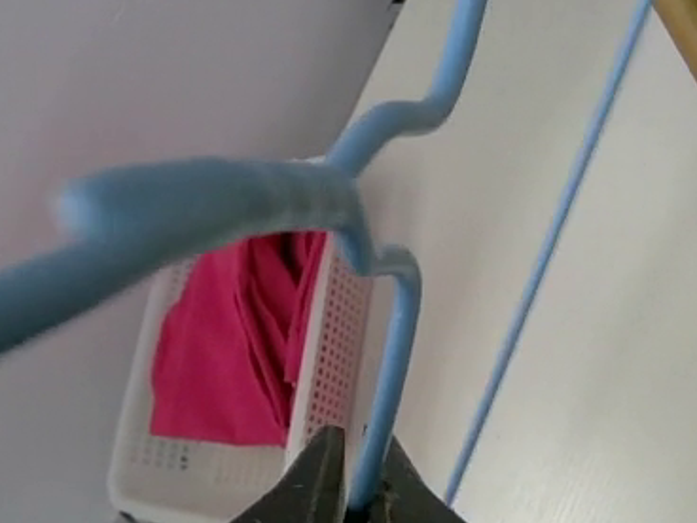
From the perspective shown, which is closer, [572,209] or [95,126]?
[572,209]

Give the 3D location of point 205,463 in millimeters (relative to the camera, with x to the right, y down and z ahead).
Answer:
(-157, 222, 802)

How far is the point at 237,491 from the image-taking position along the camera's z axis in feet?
2.485

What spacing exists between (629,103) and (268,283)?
34.3cm

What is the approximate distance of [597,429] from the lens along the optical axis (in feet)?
1.765

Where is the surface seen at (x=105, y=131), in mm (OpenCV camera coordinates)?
(-246, -130, 774)

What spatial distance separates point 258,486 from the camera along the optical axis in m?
0.743

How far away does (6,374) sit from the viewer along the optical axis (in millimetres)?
767

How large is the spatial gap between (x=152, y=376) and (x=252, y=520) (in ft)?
2.393

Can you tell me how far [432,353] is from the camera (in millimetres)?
665

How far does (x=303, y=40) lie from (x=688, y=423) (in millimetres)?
615

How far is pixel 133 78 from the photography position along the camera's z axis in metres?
0.779

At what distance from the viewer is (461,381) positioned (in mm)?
633

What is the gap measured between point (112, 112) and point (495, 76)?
1.261ft

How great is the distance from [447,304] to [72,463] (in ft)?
1.569

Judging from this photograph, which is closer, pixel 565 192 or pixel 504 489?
pixel 504 489

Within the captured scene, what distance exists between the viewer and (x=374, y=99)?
0.850 metres

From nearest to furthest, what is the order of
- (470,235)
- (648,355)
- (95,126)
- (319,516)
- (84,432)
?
(319,516)
(648,355)
(470,235)
(95,126)
(84,432)

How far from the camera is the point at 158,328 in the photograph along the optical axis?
2.640 feet

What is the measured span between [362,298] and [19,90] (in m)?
0.374

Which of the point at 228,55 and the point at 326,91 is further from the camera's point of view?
the point at 326,91

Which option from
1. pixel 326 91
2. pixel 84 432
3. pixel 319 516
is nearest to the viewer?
pixel 319 516

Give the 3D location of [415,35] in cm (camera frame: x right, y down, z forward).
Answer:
(7.4, -24.7, 84.1)
